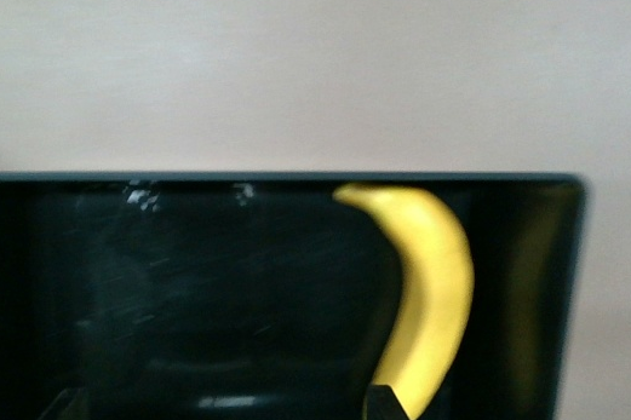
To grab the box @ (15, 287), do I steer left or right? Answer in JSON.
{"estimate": "left"}
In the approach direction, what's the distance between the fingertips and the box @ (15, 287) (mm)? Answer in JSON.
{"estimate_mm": 122}
